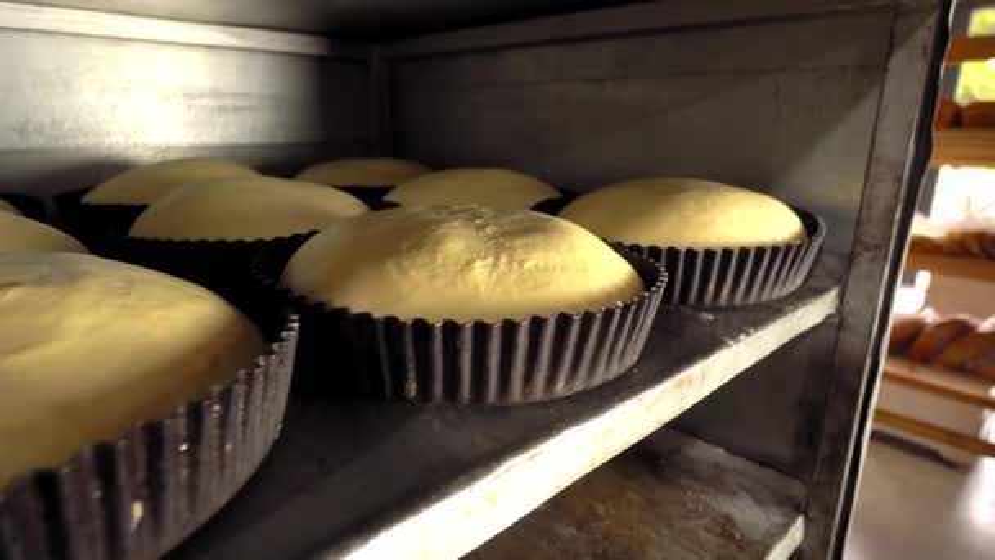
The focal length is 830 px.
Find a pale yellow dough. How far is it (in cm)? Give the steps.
Location: (460, 266)
Edge pixels: (290, 262), (634, 269)
Size in pixels = sqrt((634 - 290)^2 + (269 - 262)^2) = 344 px
Physical size: about 20.3 cm
Distance from the camera = focal length * physical size / size in pixels = 830 * 20.3 / 344 = 49.0 cm
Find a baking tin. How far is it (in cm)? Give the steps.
Location: (467, 349)
Edge pixels: (300, 352), (643, 343)
Size in pixels = sqrt((643 - 300)^2 + (352 - 343)^2) = 343 px
Physical size: about 18.7 cm
Distance from the camera = focal length * physical size / size in pixels = 830 * 18.7 / 343 = 45.3 cm
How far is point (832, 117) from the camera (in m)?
0.665
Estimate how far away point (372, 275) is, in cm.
48.1
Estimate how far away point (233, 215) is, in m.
0.644
